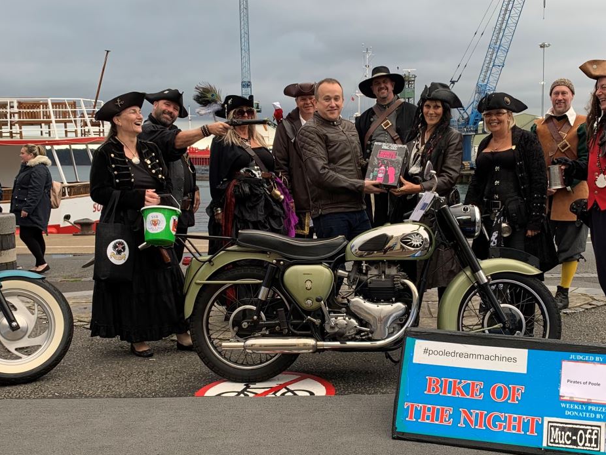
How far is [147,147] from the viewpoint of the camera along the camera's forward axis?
5.77 metres

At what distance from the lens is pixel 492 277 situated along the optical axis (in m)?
4.78

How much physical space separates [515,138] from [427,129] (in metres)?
0.70

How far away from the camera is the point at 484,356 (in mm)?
3740

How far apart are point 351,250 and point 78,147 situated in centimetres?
2457

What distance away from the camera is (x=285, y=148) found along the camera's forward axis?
6.33 meters

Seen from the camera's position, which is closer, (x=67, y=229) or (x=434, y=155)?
(x=434, y=155)

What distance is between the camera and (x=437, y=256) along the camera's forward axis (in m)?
5.01

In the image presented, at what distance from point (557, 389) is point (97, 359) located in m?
3.60

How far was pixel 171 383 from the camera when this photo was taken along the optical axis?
512 centimetres

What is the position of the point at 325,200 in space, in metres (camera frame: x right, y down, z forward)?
(0.18, -0.20, 5.74)

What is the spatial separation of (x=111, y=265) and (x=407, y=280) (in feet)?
6.89

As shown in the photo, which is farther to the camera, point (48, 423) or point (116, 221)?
point (116, 221)

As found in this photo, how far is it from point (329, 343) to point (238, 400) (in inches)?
25.6

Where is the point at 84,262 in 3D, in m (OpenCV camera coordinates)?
(-3.52, 0.58, 12.57)

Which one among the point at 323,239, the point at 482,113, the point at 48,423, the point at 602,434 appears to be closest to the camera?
the point at 602,434

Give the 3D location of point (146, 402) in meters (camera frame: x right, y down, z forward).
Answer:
(-0.94, 1.05, 4.61)

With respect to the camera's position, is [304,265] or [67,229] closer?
[304,265]

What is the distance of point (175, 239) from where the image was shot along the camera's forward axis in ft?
17.8

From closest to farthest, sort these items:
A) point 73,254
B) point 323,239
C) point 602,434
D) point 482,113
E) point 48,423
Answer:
point 602,434 → point 48,423 → point 323,239 → point 482,113 → point 73,254

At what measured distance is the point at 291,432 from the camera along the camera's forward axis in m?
3.99

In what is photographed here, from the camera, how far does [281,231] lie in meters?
6.20

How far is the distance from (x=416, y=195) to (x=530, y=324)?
4.35ft
